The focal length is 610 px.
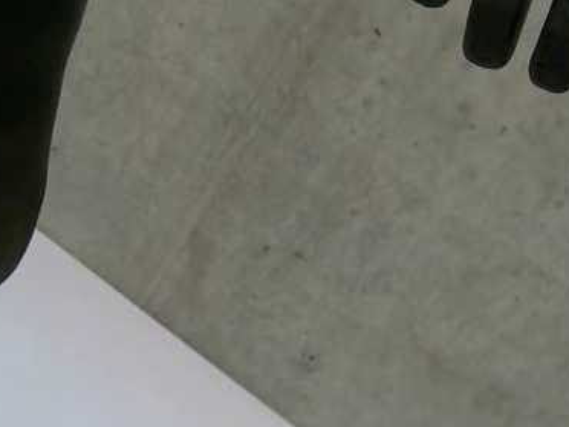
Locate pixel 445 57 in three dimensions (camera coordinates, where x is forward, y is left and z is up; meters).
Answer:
(0.638, -0.173, 0.167)

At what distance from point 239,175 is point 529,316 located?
1.170 ft

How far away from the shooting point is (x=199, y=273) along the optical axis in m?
0.729

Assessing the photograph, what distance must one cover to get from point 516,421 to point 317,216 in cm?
30.6

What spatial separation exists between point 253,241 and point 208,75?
20.3 cm

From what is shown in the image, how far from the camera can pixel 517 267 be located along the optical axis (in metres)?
0.619

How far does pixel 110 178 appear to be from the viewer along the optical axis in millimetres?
762

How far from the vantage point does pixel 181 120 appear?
0.731 metres

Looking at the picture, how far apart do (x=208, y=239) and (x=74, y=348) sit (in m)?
0.193

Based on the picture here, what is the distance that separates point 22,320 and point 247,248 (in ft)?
0.813

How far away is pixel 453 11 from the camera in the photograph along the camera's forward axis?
632 millimetres

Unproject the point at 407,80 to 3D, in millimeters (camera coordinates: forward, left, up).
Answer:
(650, -134, 145)

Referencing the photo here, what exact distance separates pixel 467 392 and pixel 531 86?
33.1 cm

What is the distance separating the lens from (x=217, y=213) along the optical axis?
0.720 m

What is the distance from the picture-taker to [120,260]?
760 mm

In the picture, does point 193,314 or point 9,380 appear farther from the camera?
point 193,314

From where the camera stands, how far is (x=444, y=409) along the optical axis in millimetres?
645

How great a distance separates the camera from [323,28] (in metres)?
0.677

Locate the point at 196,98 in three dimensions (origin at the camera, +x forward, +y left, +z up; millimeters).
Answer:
(725, 104, 137)

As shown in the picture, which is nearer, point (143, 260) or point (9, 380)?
point (9, 380)
